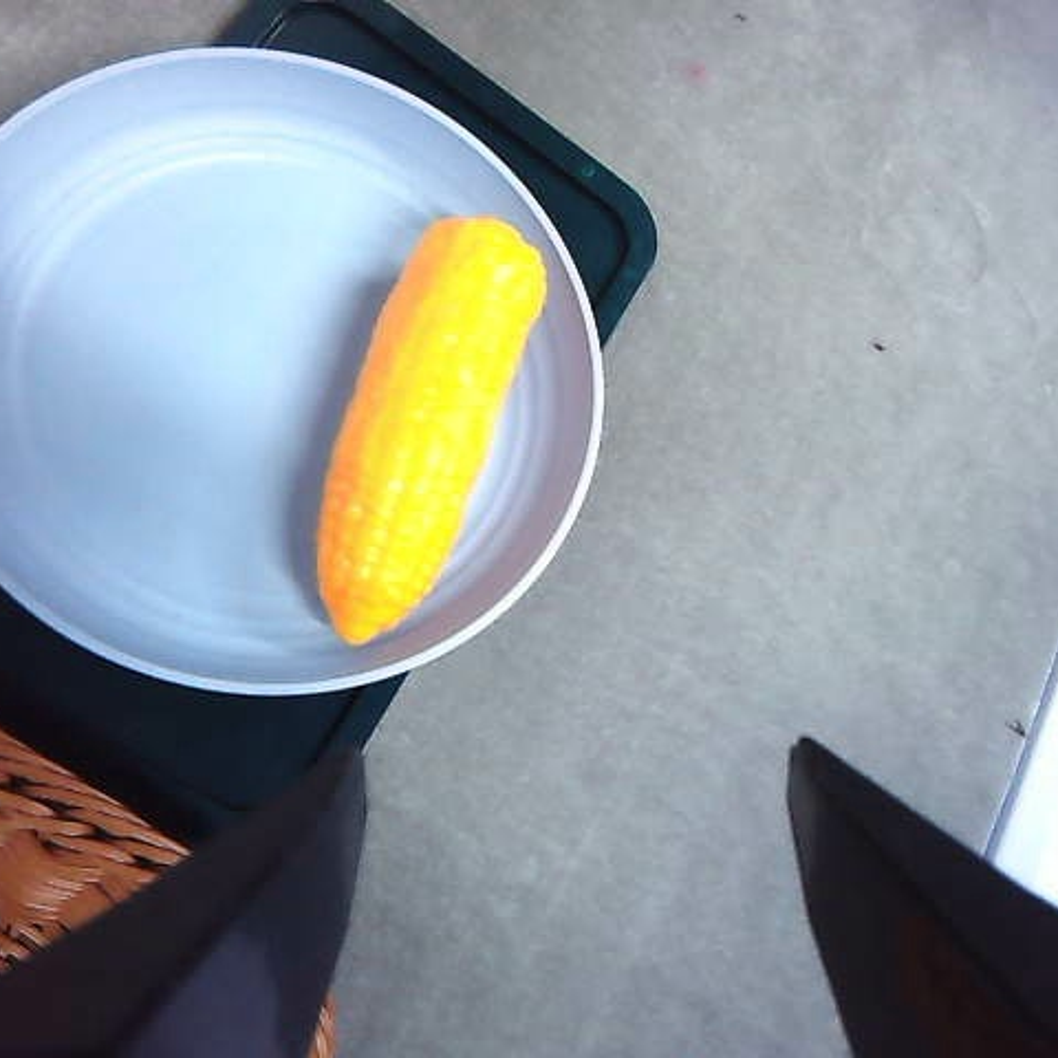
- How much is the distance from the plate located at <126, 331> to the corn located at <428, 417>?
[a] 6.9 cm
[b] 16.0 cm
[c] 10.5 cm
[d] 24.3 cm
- [c]
